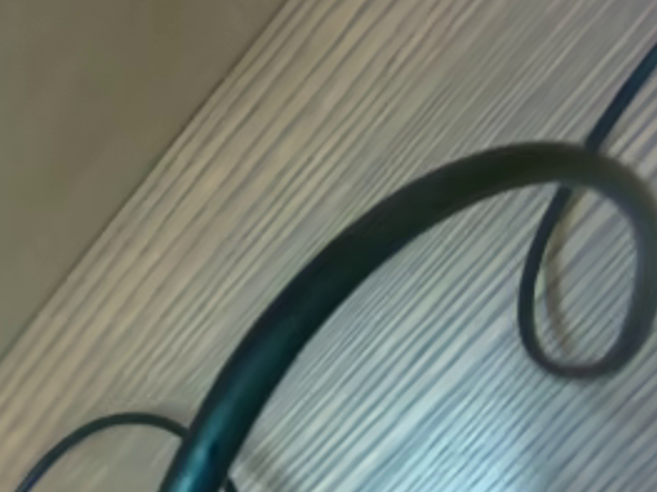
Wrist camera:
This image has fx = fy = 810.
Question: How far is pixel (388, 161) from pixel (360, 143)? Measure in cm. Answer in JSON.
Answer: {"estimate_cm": 1.5}

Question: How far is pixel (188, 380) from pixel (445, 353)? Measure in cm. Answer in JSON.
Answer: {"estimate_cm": 10.9}

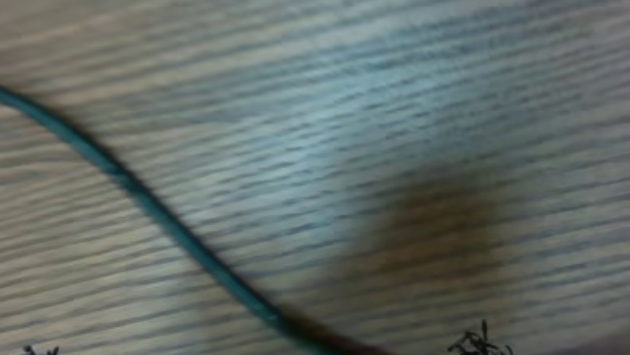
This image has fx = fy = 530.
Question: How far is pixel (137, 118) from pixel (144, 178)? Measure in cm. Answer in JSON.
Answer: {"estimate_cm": 1.8}

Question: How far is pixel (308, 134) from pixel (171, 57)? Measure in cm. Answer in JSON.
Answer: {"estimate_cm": 4.6}

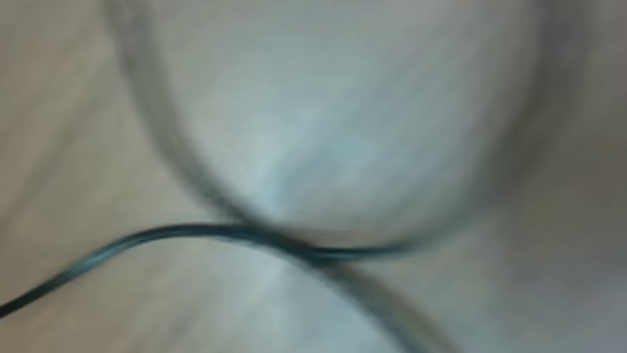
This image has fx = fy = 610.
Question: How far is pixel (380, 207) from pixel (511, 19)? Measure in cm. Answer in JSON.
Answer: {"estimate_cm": 7.9}

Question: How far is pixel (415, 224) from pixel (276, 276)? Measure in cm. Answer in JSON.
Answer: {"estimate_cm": 5.9}

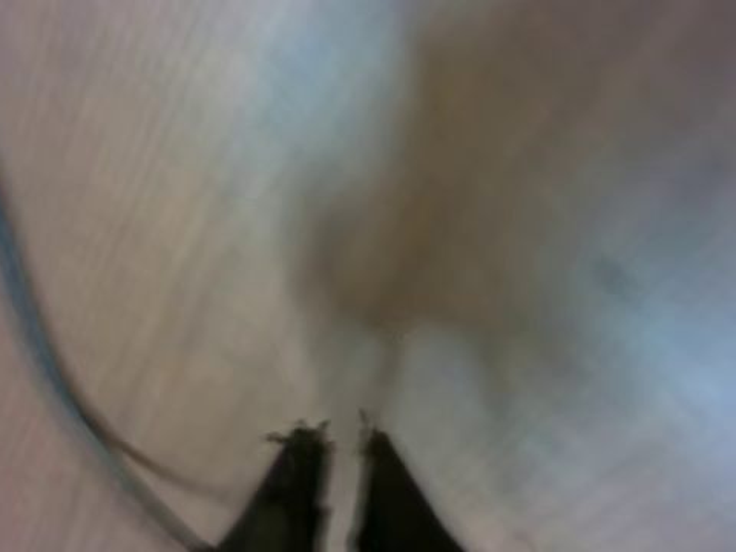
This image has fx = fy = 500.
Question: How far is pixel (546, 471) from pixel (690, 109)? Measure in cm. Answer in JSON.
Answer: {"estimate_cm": 9.8}

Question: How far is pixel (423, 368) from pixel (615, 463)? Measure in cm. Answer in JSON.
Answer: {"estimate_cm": 5.8}

